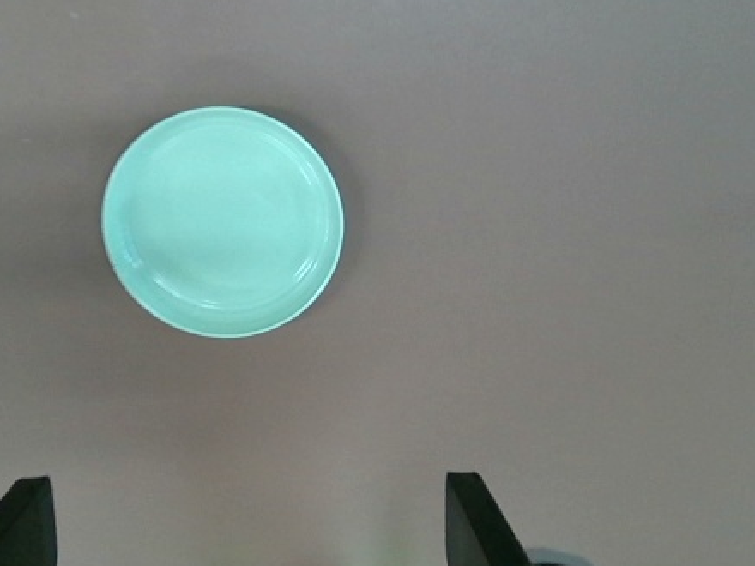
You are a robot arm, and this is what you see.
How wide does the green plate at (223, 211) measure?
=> Approx. 19.7 centimetres.
